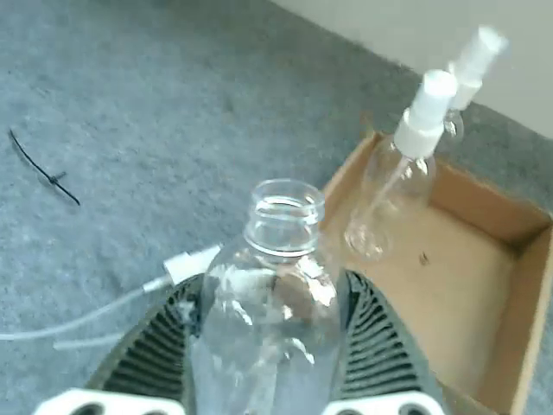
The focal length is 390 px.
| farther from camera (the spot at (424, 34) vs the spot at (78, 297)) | spot at (424, 34) |
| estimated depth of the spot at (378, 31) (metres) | 0.437 |
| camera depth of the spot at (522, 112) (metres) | 0.398 |
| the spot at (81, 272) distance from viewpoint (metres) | 0.263 |
